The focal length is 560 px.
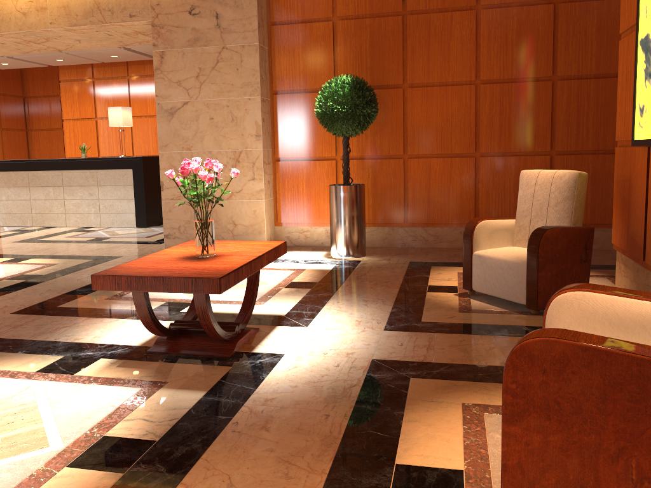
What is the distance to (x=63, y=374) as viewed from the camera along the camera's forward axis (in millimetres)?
2996

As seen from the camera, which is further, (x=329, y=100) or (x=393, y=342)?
(x=329, y=100)

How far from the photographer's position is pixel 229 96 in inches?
258

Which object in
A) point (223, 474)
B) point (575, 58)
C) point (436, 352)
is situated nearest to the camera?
point (223, 474)

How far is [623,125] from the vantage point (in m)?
4.15

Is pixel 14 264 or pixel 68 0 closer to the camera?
pixel 14 264

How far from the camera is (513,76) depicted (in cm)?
615

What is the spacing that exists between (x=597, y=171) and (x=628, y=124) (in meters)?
2.19

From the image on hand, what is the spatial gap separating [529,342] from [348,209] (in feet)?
14.4

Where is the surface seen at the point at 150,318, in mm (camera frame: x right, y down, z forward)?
(-971, 539, 3122)

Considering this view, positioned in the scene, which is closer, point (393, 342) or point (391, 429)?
point (391, 429)

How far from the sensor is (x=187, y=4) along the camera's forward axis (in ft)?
21.4

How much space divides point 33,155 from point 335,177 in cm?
1039

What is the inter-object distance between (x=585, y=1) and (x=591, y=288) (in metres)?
4.87

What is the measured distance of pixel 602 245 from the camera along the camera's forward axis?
6.21m

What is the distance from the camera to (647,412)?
150 cm

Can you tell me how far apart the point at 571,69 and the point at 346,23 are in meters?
2.53

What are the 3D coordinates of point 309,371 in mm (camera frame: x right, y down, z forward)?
(-82, 787, 2955)

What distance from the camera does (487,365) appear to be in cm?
297

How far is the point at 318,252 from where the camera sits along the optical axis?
21.2 ft

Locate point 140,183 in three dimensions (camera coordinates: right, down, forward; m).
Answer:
(-2.95, -0.61, 9.01)

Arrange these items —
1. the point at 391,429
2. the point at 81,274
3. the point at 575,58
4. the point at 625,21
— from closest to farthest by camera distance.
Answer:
the point at 391,429 → the point at 625,21 → the point at 81,274 → the point at 575,58

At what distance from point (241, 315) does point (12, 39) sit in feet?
20.0
